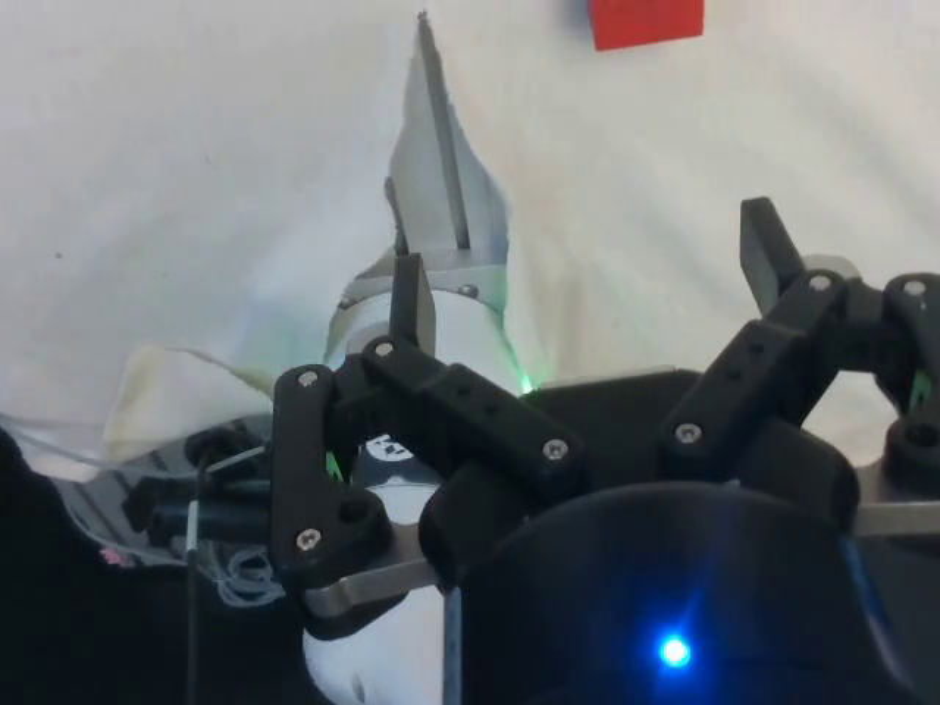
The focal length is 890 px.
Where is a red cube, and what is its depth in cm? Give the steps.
Position in the image: (624, 22)
Edges: (592, 25), (702, 25)
Span in the image = 702 - 592 = 110 px
Actual span ≈ 4.9 cm
Distance from the camera = focal length * actual span / span in the image = 890 * 4.9 / 110 = 39.6 cm
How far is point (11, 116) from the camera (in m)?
0.504
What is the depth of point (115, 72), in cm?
48.3
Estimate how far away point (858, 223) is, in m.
0.549
